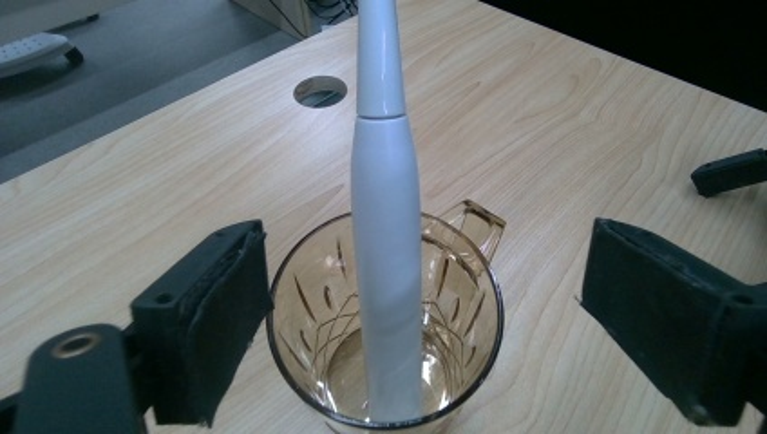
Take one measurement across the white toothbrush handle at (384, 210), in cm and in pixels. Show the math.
Actual size: about 2.3 cm
Opposite edges: (351, 210), (420, 210)
Size in pixels = 420 - 351 = 69 px
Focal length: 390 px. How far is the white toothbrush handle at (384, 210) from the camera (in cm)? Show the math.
Depth = focal length * actual size / size in pixels = 390 * 2.3 / 69 = 13.0 cm
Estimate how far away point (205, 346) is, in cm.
6.7
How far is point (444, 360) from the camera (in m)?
0.21
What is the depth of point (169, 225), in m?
0.27
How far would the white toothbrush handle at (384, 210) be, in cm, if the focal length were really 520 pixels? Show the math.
Depth = focal length * actual size / size in pixels = 520 * 2.3 / 69 = 17.3 cm
